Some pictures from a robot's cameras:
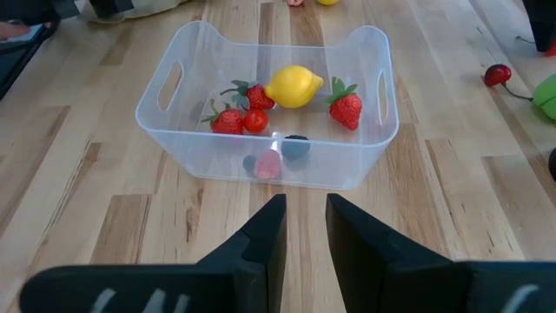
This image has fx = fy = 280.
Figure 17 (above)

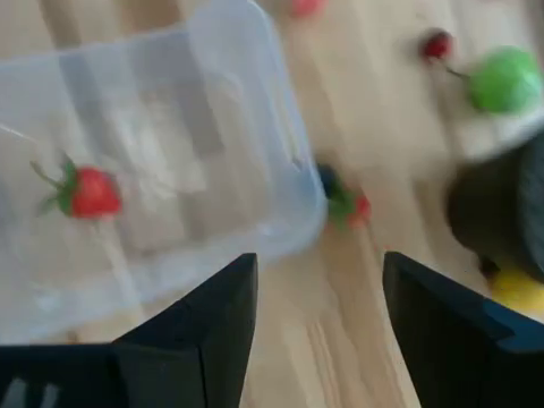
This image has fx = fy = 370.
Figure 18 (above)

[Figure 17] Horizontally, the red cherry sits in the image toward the right.
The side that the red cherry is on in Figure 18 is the right.
